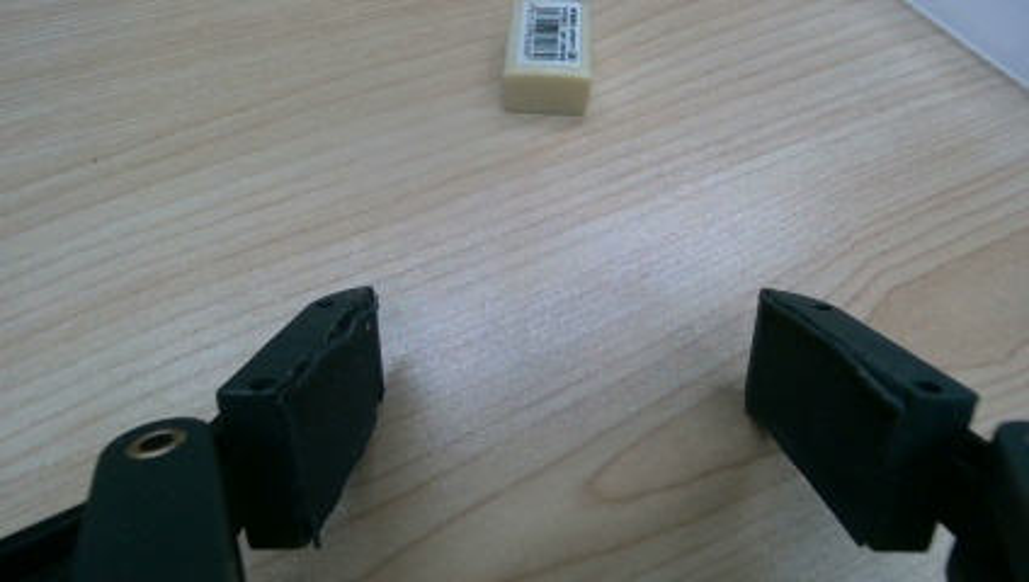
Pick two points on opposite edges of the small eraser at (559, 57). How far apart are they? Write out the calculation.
Real size ≈ 2.0 cm
Opposite edges: (509, 55), (589, 59)
Size in the image = √((589 - 509)² + (59 - 55)²) = 80 px
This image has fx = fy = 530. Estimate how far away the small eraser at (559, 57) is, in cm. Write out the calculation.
Depth = focal length × real size / size in the image = 530 × 2.0 / 80 = 13.2 cm
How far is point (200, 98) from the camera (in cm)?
14.4
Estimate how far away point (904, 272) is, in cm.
11.9
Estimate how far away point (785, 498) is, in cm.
9.6
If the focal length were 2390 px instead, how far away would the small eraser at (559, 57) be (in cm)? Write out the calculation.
Depth = focal length × real size / size in the image = 2390 × 2.0 / 80 = 59.8 cm
